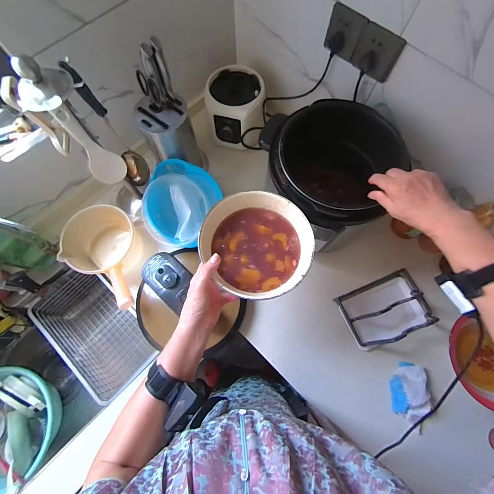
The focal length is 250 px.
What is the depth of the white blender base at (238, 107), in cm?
78.6
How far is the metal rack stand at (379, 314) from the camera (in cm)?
63.6
